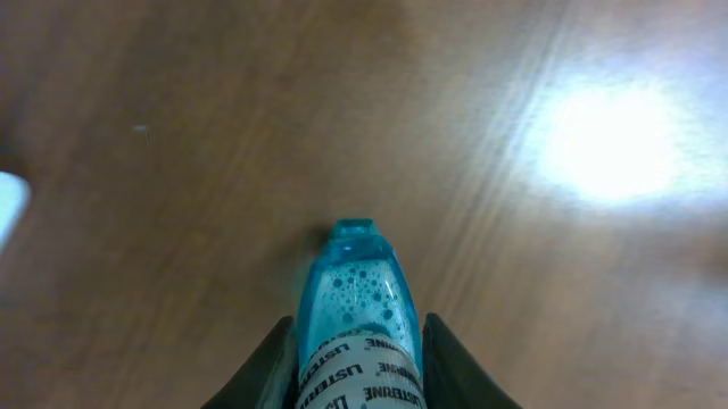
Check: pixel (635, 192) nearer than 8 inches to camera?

Nope.

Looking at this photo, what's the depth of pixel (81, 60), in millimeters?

229 millimeters.

